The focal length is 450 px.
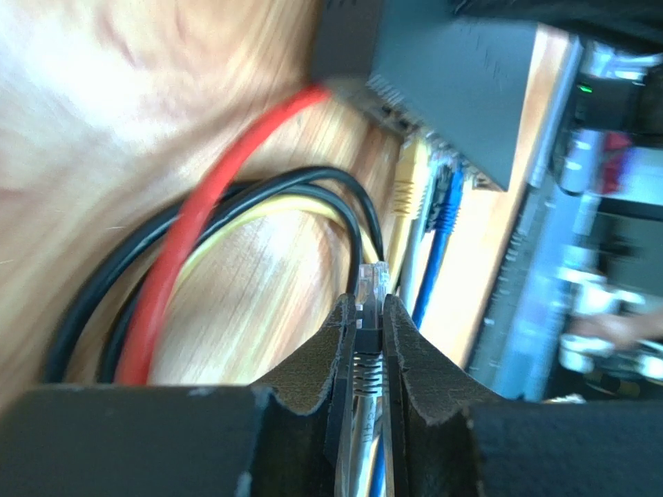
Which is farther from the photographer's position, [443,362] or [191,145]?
[191,145]

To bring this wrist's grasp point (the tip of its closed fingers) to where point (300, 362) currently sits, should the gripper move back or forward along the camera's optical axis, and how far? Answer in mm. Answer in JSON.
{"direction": "back", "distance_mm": 59}

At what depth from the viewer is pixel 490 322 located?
0.448 metres

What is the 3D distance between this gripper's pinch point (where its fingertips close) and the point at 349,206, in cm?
5.1

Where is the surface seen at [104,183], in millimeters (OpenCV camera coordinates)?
(-52, -15, 109)

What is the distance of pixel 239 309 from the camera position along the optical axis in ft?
0.506

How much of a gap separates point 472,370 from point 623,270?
5.118m

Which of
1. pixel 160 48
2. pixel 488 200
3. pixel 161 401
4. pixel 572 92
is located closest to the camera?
pixel 161 401

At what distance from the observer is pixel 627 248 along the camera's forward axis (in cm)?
461.1

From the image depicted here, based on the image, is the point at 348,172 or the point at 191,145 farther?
the point at 348,172

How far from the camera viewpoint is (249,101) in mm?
138

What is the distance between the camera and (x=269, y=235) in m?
0.158

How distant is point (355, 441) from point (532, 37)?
235mm

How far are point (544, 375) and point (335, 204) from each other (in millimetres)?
959

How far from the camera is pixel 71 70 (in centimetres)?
9.8

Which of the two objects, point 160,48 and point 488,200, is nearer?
point 160,48

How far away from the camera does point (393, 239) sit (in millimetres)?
196

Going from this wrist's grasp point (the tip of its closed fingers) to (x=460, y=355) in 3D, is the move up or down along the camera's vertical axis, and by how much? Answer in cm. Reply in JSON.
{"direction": "down", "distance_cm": 7.6}

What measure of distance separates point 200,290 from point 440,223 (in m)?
0.119

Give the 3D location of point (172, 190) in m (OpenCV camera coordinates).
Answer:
(-0.042, -0.015, 0.124)

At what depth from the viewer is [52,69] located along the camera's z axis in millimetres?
96

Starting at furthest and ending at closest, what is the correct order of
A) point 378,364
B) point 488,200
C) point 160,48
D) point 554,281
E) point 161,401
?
point 554,281
point 488,200
point 378,364
point 160,48
point 161,401

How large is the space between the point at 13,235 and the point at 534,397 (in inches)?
38.96

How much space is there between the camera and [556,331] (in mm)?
965

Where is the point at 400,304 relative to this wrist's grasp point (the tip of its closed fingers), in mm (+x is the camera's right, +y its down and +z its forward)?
(7, -4, -17)

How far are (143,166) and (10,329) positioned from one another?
4.6cm

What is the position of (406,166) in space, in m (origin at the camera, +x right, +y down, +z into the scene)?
(0.030, -0.032, 0.176)
